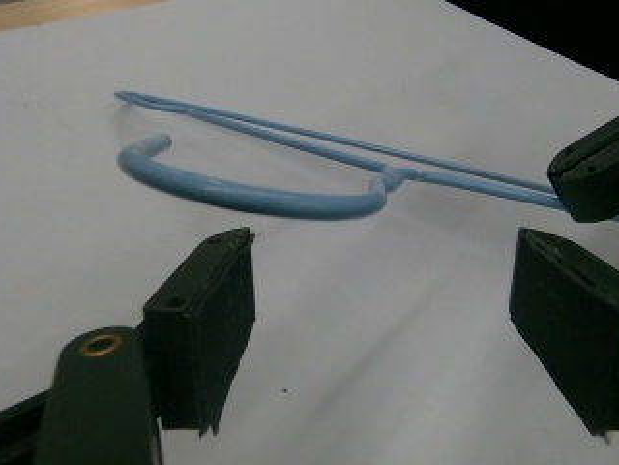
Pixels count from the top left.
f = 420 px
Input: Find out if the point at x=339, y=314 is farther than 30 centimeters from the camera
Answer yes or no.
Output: no
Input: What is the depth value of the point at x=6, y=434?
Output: Close to 6 centimeters.
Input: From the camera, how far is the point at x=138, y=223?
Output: I'd say 22 centimeters.
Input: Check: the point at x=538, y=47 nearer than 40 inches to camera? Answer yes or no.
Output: yes
